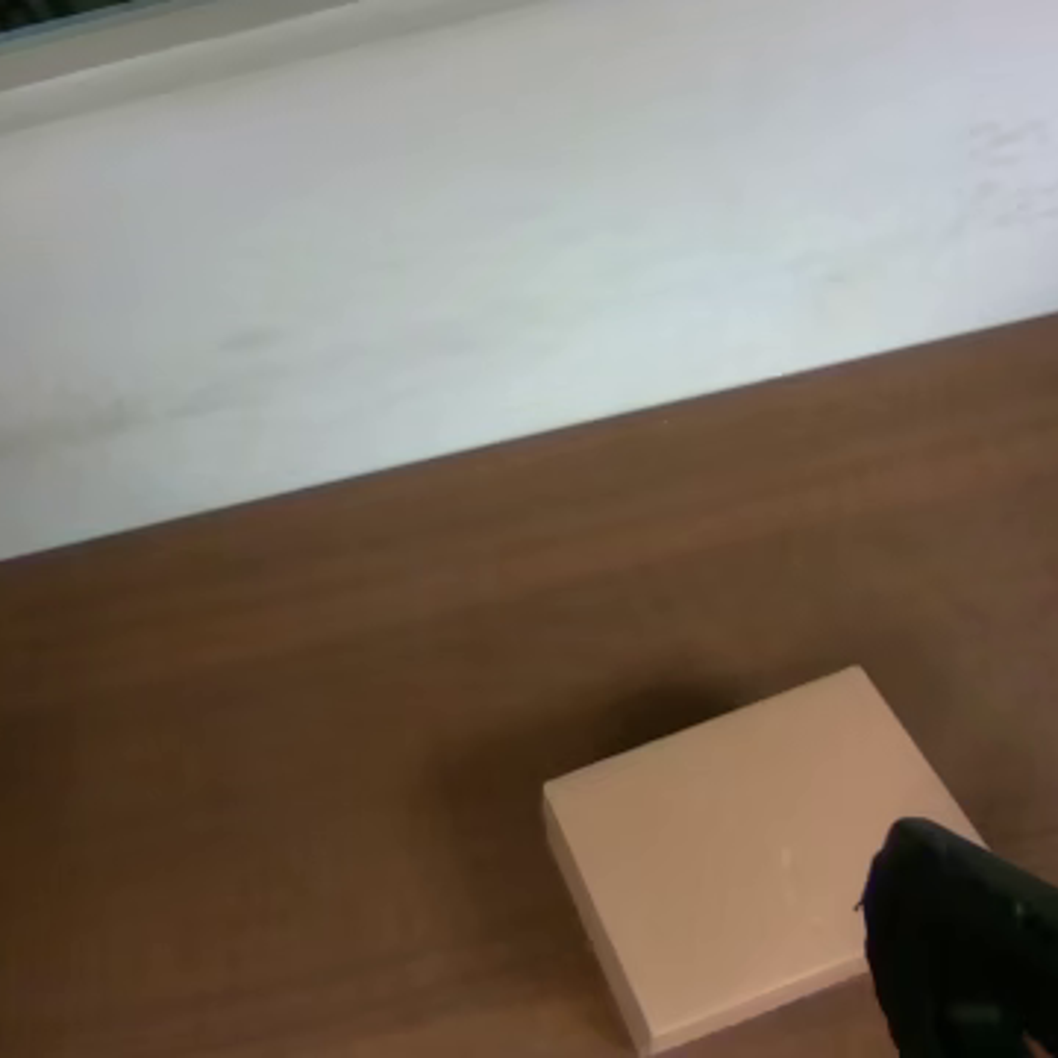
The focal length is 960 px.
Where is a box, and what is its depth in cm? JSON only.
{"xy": [721, 827], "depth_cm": 50.2}
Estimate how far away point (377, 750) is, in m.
0.670
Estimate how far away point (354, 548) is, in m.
0.776
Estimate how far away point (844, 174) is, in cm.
66.6
